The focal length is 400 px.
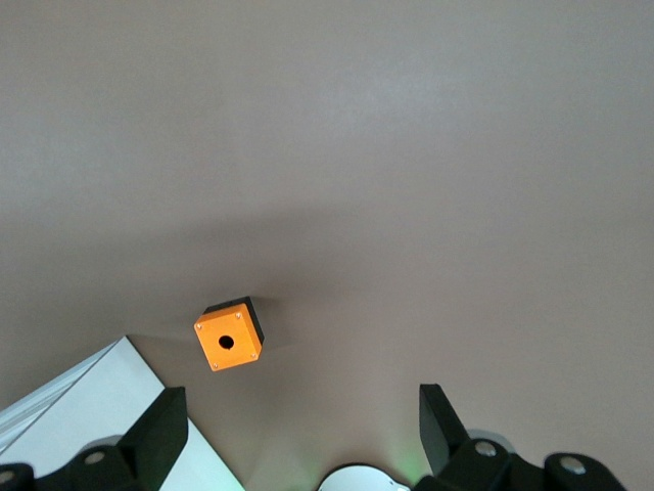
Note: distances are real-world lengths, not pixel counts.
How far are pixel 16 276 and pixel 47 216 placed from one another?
112mm

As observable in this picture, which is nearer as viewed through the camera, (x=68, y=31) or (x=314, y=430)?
(x=68, y=31)

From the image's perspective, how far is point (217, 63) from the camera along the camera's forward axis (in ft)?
1.727

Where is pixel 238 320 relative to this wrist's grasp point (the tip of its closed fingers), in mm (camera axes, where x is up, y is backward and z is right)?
(-42, -384, -115)

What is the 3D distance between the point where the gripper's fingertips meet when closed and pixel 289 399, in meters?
0.526

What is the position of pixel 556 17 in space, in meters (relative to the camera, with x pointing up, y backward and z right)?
(0.300, -0.512, 0.297)

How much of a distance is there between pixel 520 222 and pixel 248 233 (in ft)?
1.313

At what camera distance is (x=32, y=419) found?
1.410 ft

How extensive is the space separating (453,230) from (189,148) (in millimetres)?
396

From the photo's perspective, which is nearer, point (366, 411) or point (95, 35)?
point (95, 35)

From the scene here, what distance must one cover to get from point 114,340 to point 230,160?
0.342 meters

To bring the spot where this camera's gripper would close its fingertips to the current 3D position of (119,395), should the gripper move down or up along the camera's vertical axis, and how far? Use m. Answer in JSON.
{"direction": "down", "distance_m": 0.140}

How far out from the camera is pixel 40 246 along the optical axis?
58.5 centimetres

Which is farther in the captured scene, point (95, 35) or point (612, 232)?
point (612, 232)

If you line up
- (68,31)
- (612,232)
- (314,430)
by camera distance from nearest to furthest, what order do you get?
(68,31) → (612,232) → (314,430)

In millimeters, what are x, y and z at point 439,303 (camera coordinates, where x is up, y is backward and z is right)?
(-87, -610, 170)

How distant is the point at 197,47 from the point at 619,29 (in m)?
0.557

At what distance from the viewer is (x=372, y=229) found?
1.910ft

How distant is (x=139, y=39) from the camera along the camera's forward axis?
51.9 cm

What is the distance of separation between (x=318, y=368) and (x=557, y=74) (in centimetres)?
55.0

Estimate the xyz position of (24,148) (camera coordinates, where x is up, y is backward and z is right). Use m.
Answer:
(0.138, -0.551, -0.430)

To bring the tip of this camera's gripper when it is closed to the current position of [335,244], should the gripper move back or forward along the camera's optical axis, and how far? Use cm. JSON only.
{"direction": "forward", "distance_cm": 42.4}

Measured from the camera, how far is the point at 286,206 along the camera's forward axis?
57.3 centimetres

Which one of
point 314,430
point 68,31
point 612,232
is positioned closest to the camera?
point 68,31

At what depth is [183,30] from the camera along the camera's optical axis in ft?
1.693

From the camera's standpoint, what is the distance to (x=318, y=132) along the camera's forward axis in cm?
54.8

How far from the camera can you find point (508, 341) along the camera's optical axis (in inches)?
24.62
